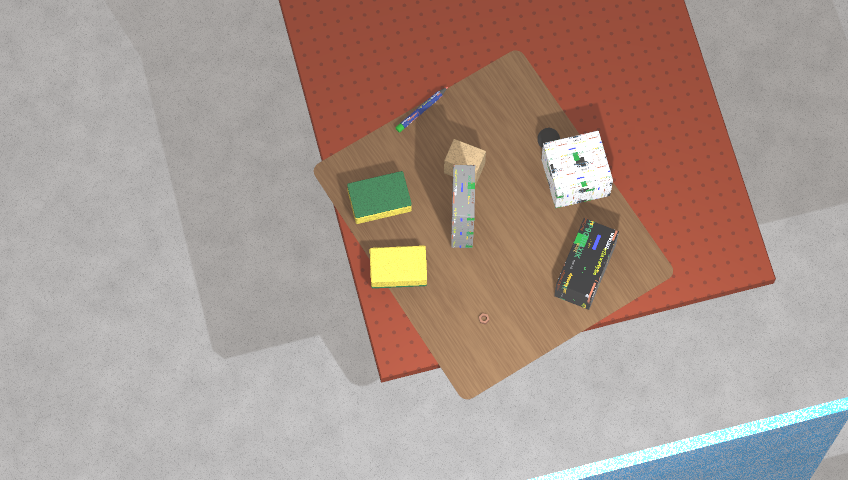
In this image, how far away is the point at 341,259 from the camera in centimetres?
499.9

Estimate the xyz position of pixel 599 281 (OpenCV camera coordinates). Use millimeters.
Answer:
(301, 71, 4160)

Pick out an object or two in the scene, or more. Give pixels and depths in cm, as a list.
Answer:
- sponge (398, 267): 417.3 cm

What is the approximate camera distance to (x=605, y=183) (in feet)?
13.745

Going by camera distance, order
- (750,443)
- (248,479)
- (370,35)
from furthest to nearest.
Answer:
1. (248,479)
2. (370,35)
3. (750,443)

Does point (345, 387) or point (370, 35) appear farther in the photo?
point (345, 387)

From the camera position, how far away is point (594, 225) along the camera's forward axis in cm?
416.2

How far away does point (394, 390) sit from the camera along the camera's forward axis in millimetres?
4906

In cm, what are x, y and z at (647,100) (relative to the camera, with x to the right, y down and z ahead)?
(39.8, -24.8, 431.8)

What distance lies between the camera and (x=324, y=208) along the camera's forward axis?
16.523ft

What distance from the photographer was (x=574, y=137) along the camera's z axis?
421.2cm

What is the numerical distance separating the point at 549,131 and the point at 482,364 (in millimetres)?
433

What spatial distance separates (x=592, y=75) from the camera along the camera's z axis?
4.334m

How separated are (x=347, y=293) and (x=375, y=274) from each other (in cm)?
81.1

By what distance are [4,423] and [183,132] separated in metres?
0.717

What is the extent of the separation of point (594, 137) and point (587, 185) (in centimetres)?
9.0

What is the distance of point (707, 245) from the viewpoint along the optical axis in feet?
13.868

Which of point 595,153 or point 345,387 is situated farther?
point 345,387
